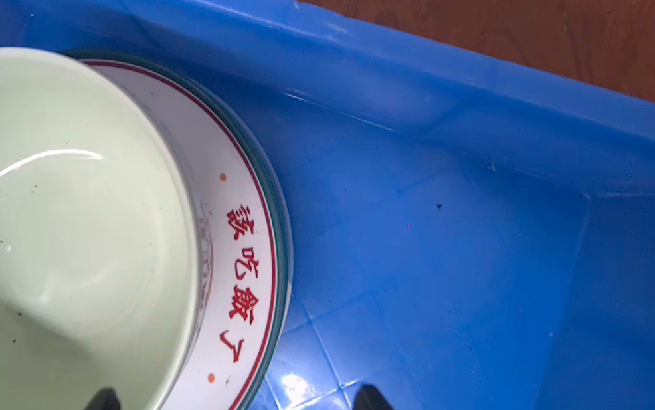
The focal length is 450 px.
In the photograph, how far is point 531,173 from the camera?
0.255m

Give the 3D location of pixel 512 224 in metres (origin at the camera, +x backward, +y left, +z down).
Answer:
(-0.259, -0.092, 0.008)

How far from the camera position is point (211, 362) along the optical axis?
215 mm

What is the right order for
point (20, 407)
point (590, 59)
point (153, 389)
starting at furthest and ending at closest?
point (590, 59) → point (20, 407) → point (153, 389)

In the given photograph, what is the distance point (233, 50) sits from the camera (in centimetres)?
19.8

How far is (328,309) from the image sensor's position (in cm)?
25.4

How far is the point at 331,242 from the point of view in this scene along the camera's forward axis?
253 millimetres

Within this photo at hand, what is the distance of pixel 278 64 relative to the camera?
0.657ft

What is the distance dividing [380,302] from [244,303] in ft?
0.257

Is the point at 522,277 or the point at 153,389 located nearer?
the point at 153,389

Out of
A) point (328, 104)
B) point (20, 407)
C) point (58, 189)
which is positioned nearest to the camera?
point (20, 407)

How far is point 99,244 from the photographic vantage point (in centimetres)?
20.7

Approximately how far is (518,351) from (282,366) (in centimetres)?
12.0

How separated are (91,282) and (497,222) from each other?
0.690ft

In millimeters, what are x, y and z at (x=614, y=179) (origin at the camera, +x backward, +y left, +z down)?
(-221, -119, -12)

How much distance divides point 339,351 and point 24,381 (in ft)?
0.513

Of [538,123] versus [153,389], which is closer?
[153,389]

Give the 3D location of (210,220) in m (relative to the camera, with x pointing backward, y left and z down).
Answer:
(-0.218, 0.059, 0.007)

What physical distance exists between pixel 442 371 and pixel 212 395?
0.120m

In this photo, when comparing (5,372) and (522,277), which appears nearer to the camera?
(5,372)

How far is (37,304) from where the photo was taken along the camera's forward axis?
0.674ft

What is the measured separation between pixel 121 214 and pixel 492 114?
0.551 ft

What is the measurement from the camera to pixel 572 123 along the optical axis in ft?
0.564
